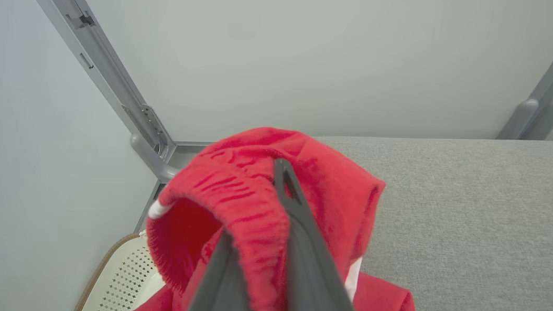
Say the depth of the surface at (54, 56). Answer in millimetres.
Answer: 414 millimetres, roughly.
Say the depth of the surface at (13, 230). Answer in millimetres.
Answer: 359 millimetres, roughly.
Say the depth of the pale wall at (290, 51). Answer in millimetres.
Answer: 549 millimetres, roughly.
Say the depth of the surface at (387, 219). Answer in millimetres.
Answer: 306 millimetres, roughly.
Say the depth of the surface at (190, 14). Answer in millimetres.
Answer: 514 millimetres, roughly.
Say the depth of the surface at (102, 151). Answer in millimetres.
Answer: 535 millimetres, roughly.
